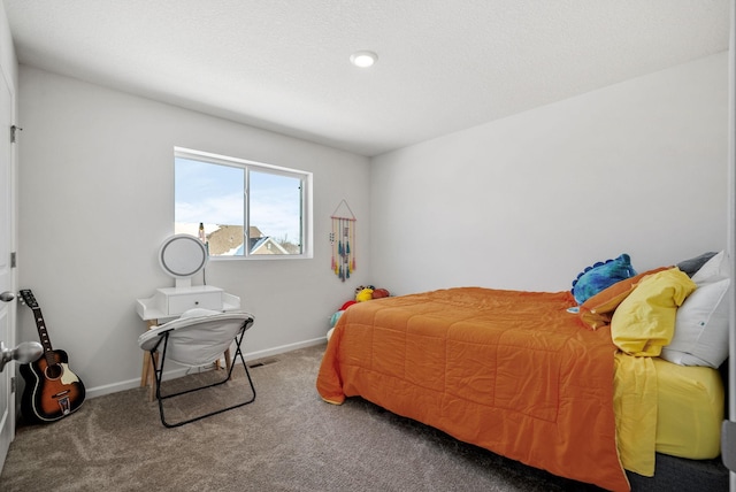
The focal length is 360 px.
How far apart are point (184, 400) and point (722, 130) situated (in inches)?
169

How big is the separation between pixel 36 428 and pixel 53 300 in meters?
0.88

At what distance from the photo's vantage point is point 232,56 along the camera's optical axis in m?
2.46

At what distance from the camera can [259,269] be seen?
3.87 meters

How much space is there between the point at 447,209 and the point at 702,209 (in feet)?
7.01

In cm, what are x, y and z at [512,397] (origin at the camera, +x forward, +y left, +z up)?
(177, -71, -74)

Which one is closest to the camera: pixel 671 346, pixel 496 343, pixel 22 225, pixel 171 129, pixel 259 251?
pixel 671 346

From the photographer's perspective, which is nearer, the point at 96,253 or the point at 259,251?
the point at 96,253

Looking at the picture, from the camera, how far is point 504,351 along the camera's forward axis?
1836 mm

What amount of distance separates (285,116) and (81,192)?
1820mm

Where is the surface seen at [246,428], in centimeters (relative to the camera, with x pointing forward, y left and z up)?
(231, 78, -117)

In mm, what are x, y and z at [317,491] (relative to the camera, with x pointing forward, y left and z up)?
(1702, 237, -1161)

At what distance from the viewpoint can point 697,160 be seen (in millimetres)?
2541

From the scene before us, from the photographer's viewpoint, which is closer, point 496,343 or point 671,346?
point 671,346

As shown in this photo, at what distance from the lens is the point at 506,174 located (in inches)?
142

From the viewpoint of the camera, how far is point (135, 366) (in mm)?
3018

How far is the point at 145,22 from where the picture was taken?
82.7 inches

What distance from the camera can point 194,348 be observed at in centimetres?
246

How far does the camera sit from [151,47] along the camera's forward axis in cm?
235

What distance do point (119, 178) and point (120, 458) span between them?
2.10 metres

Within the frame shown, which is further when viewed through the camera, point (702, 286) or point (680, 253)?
point (680, 253)

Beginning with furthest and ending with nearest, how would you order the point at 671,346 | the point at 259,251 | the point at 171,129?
the point at 259,251 > the point at 171,129 > the point at 671,346

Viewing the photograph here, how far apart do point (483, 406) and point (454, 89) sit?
2.40 m
